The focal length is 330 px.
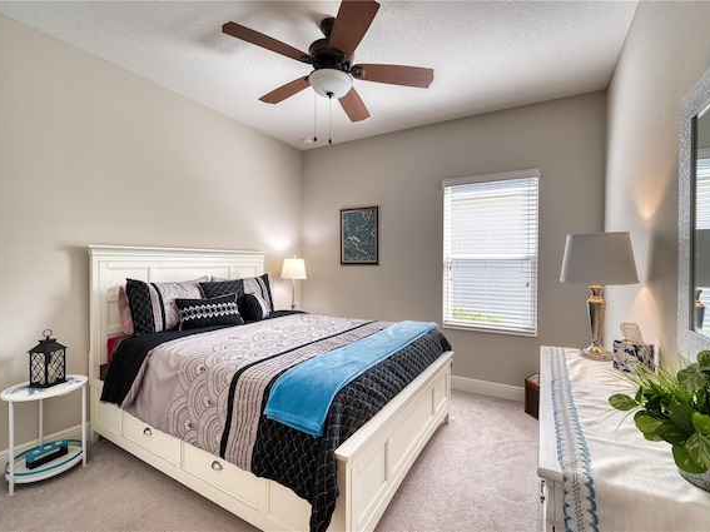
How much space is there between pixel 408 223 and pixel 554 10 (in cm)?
219

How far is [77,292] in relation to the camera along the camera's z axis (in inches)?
99.5

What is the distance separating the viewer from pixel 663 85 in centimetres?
148

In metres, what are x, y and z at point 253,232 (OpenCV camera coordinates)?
(-1.20, -0.40, 3.96)

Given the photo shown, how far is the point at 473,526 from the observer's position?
169 centimetres

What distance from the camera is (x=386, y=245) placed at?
12.9 feet

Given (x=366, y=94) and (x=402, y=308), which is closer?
(x=366, y=94)

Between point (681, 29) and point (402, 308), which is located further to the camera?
point (402, 308)

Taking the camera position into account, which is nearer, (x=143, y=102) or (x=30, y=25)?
(x=30, y=25)

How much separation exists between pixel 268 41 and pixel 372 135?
7.56ft

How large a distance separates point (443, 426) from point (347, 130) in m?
3.26

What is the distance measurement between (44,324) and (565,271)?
11.1 ft

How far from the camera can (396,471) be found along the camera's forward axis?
6.09 feet

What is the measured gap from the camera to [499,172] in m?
3.27

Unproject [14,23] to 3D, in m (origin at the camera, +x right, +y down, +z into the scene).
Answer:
(-2.24, -1.60, 2.23)

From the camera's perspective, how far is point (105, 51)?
255cm

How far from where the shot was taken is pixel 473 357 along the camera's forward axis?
343cm

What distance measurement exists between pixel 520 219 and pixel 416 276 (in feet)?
4.01

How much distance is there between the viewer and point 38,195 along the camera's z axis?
234cm

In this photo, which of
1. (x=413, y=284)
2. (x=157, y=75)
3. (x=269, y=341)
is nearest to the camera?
(x=269, y=341)

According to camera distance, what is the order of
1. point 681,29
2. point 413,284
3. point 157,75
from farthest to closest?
point 413,284 → point 157,75 → point 681,29

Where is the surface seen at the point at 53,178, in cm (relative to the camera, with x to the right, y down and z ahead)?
(-215, -62, 241)

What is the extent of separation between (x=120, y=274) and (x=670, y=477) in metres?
3.27
